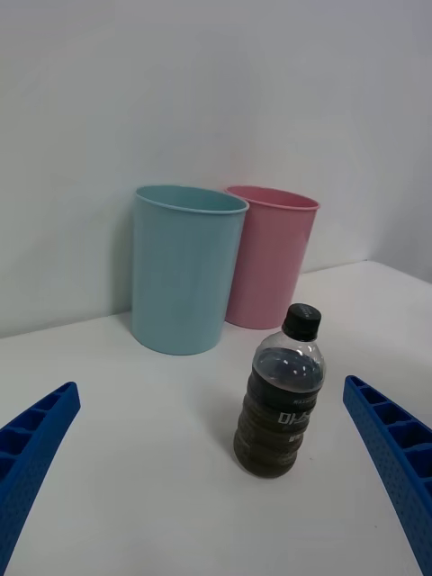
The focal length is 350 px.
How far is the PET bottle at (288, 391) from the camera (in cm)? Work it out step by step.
Real size ≈ 6.5 cm
Opposite edges: (248, 382), (316, 398)
Size in pixels = √((316 - 248)² + (398 - 382)²) = 70 px
Distance from the camera = focal length × real size / size in pixels = 350 × 6.5 / 70 = 32.5 cm
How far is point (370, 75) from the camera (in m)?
0.732
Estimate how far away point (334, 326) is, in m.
0.683
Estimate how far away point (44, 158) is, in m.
0.449
